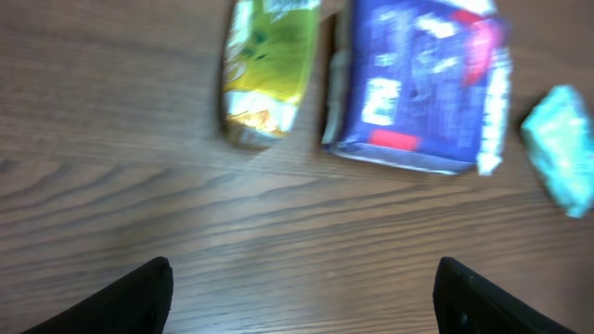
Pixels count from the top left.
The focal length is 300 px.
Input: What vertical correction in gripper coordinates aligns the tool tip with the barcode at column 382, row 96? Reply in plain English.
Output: The up/down move of the end effector in its own frame that lines it up with the barcode at column 382, row 96 is 0.023 m up.
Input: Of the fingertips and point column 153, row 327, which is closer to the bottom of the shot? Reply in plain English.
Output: Point column 153, row 327 is closer to the bottom edge than the fingertips.
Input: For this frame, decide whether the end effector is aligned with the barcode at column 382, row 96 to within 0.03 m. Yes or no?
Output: No
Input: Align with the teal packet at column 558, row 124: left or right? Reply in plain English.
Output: That's right.
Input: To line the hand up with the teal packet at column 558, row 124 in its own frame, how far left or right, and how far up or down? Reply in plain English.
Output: Move 0.283 m to the right and 0.029 m down.
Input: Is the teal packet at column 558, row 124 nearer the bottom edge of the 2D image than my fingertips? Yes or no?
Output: No.
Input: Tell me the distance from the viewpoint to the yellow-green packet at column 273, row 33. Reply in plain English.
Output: I'd say 0.205 m.
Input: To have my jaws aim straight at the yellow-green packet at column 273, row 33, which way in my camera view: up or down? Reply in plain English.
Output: Up from the camera's view.
